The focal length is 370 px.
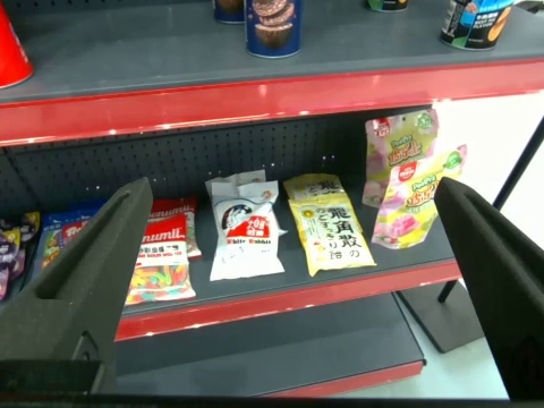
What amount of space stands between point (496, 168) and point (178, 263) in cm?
165.9

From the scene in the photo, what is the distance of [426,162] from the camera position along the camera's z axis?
0.674 meters

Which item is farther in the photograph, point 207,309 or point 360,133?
point 360,133

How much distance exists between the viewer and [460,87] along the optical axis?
0.446m

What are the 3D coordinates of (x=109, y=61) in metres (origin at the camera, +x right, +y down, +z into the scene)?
(-0.187, -0.163, 0.419)

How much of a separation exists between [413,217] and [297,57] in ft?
1.503

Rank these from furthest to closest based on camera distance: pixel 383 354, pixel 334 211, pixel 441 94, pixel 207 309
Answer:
1. pixel 383 354
2. pixel 334 211
3. pixel 207 309
4. pixel 441 94

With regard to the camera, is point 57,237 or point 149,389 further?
point 149,389

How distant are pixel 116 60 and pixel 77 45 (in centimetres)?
8.5

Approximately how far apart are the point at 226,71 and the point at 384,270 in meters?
0.545

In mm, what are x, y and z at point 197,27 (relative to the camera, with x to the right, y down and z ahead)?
(-103, -244, 510)

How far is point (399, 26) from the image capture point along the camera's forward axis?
51.5cm

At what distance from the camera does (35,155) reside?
0.740m

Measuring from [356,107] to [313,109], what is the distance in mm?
52

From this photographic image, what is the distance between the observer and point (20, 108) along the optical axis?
1.152ft

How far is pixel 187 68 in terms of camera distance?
1.313 ft

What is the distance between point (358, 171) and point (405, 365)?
0.632m

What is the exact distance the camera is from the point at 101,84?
370mm

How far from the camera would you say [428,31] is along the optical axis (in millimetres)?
503

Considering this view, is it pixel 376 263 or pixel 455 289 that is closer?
pixel 376 263

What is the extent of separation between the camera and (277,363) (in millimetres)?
1111

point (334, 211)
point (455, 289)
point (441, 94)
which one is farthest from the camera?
point (455, 289)

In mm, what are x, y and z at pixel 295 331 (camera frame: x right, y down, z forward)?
(73, 408, 1183)
